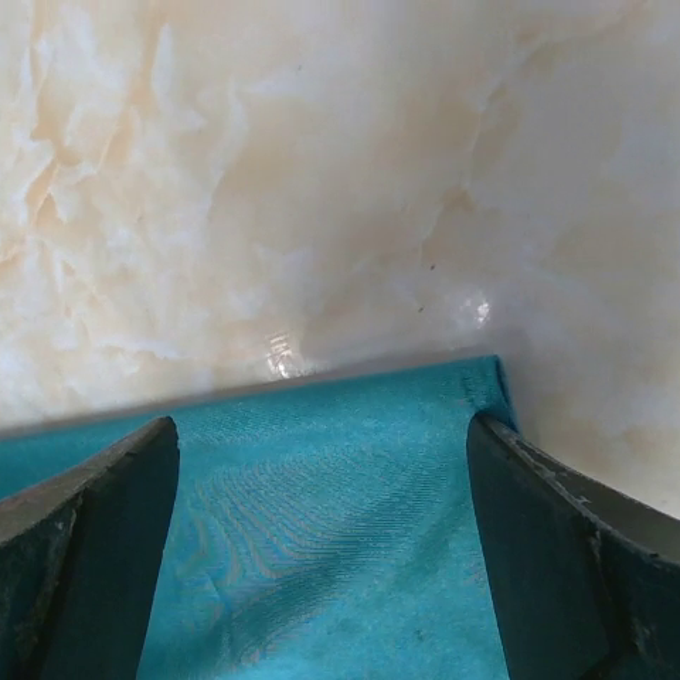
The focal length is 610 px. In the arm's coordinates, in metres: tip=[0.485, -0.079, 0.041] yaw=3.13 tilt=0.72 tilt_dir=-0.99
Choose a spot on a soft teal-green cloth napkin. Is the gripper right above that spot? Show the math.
Soft teal-green cloth napkin: at (323, 584)
Where the gripper would land: (351, 405)
Error right in the image ≈ -0.009 m
Error up in the image ≈ -0.061 m
Image right, in the arm's axes = (cos(yaw), sin(yaw)) = (cos(3.13), sin(3.13)) = (-1.000, 0.012)
Image up, in the arm's axes = (-sin(yaw), cos(yaw)) = (-0.012, -1.000)
Move = error right · image right + error up · image up = -0.009 · (-1.000, 0.012) + (-0.061) · (-0.012, -1.000) = (0.010, 0.061) m
Goal = tip + move = (0.485, -0.079) + (0.010, 0.061) = (0.495, -0.018) m
Distance to move = √(0.010² + 0.061²) = 0.062 m
Lined up (within 0.02 m)? 0.062 ≥ 0.02, so no
